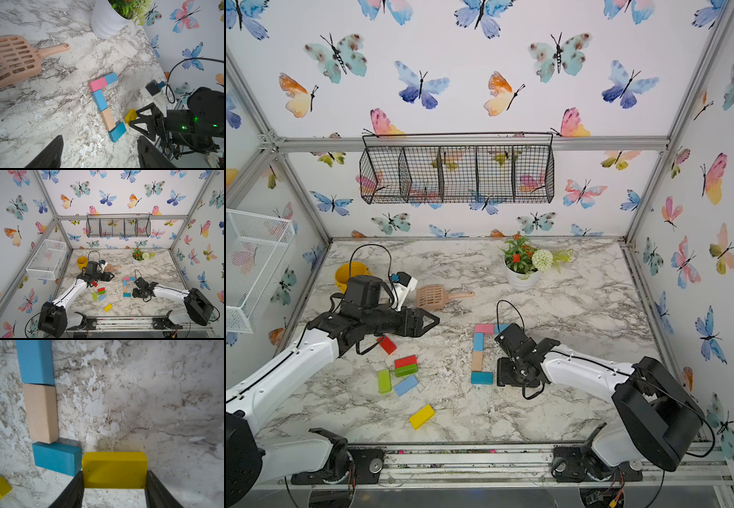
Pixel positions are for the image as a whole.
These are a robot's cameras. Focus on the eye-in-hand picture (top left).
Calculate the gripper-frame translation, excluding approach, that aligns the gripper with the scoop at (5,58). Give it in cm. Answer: Left by 18.6cm / up by 5.0cm
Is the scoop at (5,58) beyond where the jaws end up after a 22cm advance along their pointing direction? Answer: No
